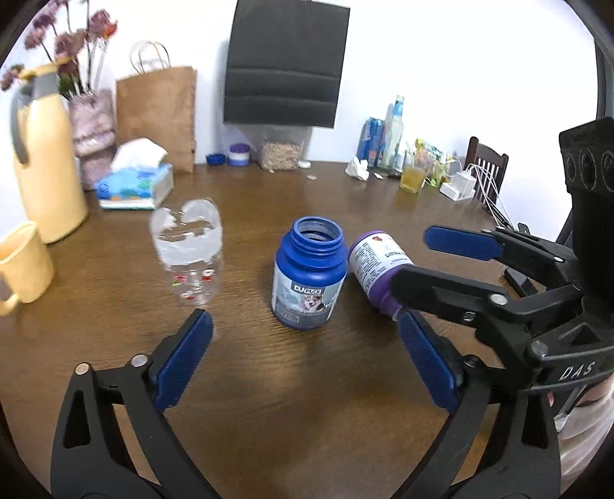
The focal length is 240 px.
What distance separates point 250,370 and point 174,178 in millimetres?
471

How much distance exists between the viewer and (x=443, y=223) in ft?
1.62

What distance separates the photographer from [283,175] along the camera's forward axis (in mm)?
549

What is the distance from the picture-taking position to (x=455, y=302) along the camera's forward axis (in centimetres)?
7.6

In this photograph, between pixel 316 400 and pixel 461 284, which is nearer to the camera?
pixel 461 284

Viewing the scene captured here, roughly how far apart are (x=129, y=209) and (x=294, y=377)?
0.41 m

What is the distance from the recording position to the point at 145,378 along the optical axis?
59mm

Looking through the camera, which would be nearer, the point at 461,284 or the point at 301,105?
the point at 461,284

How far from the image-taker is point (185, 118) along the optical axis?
1.461ft

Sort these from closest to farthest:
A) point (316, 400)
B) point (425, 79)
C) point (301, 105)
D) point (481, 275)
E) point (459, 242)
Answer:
point (459, 242) < point (316, 400) < point (481, 275) < point (301, 105) < point (425, 79)

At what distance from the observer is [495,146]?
88.0cm

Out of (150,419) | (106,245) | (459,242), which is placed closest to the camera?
(150,419)

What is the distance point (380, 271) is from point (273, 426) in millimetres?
178

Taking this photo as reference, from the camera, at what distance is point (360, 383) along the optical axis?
18.8 centimetres

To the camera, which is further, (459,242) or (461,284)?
(459,242)

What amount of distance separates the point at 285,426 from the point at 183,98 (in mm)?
616

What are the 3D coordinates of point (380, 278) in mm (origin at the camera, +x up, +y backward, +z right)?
(-33, -231, 77)

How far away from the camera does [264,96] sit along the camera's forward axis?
1.406 ft

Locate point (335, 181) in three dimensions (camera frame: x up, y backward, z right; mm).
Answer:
(156, -566, 73)

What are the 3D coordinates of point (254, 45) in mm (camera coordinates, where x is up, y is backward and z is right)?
(412, -351, -106)

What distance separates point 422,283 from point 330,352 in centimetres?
15.2

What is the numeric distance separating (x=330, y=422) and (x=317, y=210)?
0.35 metres

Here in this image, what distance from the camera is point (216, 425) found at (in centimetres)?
13.8
